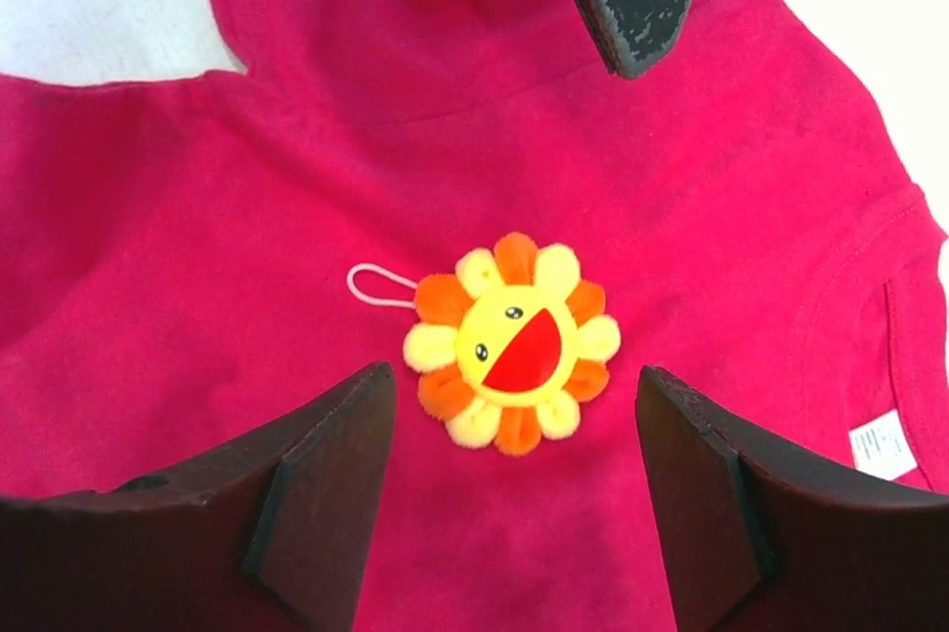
Input: If x increases rightward in the image, is the image x of the white label at pixel (x=879, y=443) minus the image x of the brooch at pixel (x=510, y=342) negative or positive?
Output: Positive.
Input: In the camera image, which way does the gripper travel when it goes straight from the white label at pixel (x=879, y=443) over to the brooch at pixel (x=510, y=342): right or left?
Output: Left.
